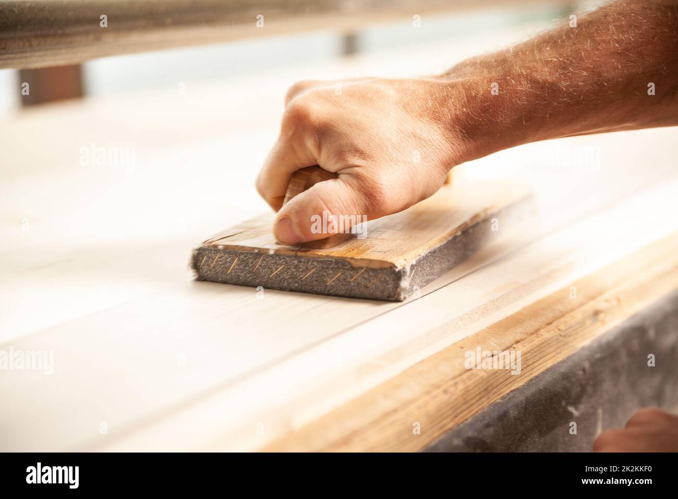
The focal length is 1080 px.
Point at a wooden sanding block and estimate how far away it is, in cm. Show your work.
Position in the image: (372, 248)
Opposite edges: (196, 272), (532, 212)
Span in the image = √((532 − 196)² + (272 − 212)²) = 341 px
Physical span ≈ 19.0 cm
Depth = focal length × physical span / span in the image = 1080 × 19.0 / 341 = 60.2 cm
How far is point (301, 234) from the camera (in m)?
0.586
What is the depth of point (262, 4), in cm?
72.1
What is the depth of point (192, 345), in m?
0.525
